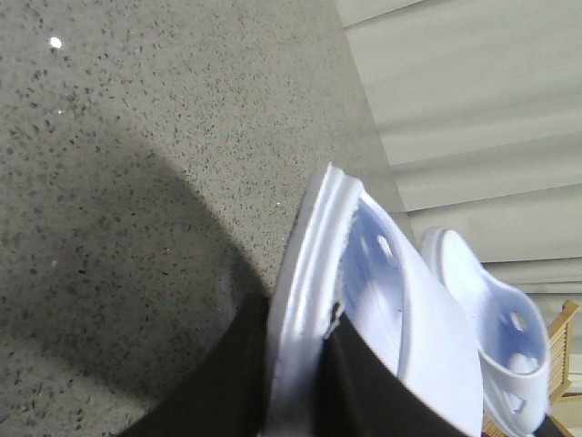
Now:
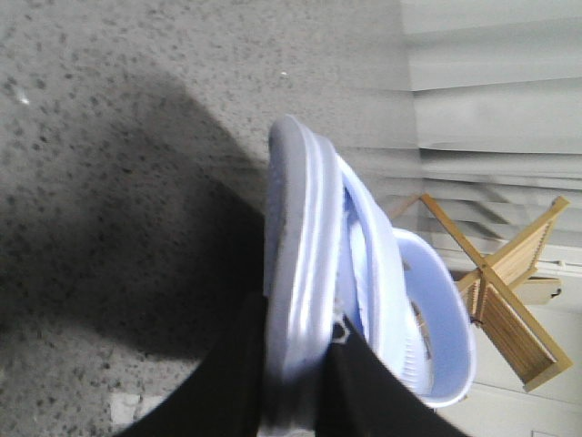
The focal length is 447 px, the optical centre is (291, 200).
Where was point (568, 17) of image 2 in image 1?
[525, 142]
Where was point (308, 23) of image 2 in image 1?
[298, 166]
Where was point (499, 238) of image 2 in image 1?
hidden
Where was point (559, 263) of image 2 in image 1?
out of view
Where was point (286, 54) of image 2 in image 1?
[282, 189]
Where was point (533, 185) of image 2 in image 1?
[542, 292]
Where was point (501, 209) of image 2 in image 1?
hidden
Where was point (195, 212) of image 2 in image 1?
[215, 306]
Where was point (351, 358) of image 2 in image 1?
on the gripper
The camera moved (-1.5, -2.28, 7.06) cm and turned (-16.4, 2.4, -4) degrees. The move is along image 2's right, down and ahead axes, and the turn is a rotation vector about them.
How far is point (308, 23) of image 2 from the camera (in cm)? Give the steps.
In image 1: (298, 166)
Lens distortion: small
Corrected for the turn = (298, 166) rotated by (16.4, -2.4, 4) degrees = (286, 31)
Parallax in x = 286 − 308 = -22 px
Pixels from centre = 286 − 291 = -5 px
Depth = (focal length × move right − pixels from centre × move ahead) / parallax = (447 × (-1.5) − (-5) × 7.06) / (-22) = (-670.5 − (-35.3)) / (-22) = -635.2 / (-22) = 28.9 cm
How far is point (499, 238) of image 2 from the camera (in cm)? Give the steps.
In image 1: hidden, so can't triangulate
Depth ≈ 122.3 cm
